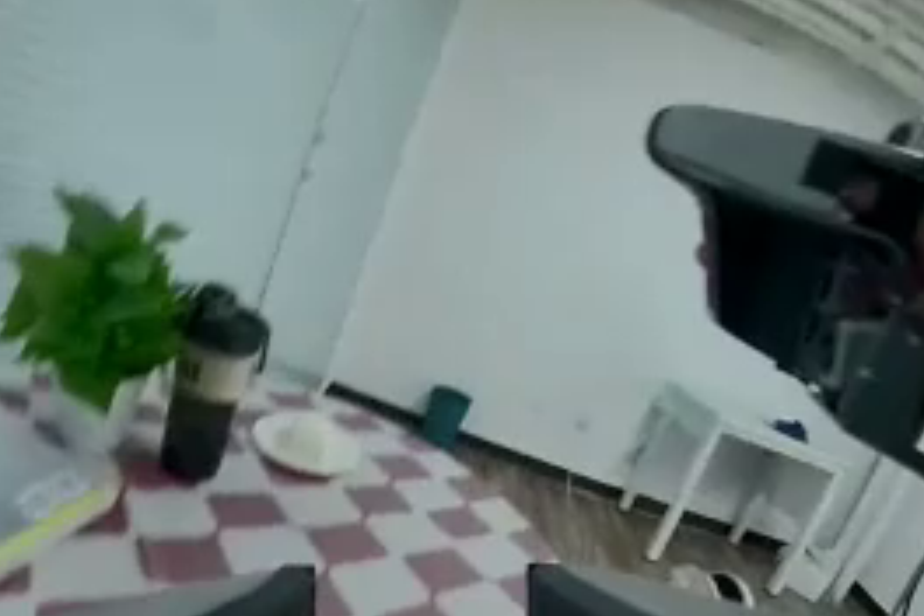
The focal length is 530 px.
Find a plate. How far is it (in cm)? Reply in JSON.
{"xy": [274, 442], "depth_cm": 69.7}
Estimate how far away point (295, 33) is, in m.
1.07
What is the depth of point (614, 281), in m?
2.62
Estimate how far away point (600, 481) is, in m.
2.75
